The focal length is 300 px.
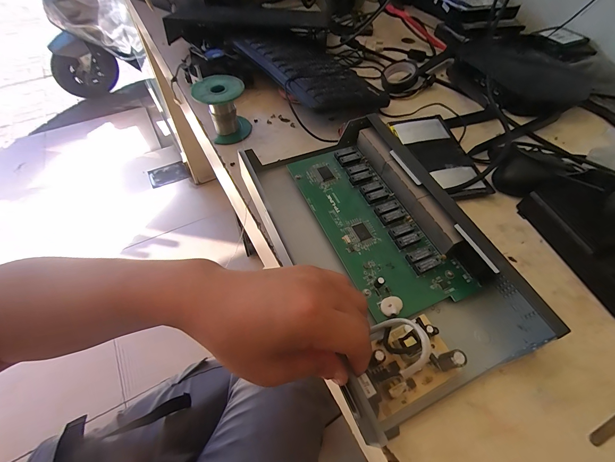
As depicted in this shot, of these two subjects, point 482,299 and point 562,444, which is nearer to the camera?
point 562,444

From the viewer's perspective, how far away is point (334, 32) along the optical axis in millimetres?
590

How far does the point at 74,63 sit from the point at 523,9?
5.705ft

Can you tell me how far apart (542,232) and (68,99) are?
1938 mm

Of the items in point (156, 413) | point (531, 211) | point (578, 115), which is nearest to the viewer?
point (531, 211)

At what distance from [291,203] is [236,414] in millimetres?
276

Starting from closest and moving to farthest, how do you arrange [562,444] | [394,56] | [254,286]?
[254,286]
[562,444]
[394,56]

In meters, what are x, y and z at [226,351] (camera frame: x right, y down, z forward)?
(-0.048, 0.071, 0.178)

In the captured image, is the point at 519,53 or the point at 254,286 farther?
the point at 519,53

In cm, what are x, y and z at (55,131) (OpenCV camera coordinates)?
(-125.8, -49.7, 148.8)

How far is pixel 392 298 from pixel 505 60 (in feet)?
1.633

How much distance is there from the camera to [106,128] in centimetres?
140.7

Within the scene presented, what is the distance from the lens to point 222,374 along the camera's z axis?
0.473 metres

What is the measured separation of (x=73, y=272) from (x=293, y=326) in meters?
0.194

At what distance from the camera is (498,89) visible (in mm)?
481

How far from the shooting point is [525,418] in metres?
0.232

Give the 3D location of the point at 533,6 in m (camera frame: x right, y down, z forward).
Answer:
(0.430, -0.427, 0.568)

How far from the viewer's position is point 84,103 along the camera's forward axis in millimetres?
1516

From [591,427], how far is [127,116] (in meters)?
1.867

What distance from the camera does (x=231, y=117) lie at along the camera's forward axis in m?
0.410

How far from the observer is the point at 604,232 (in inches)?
11.32

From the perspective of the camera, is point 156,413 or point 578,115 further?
point 578,115

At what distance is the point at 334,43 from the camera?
575 mm
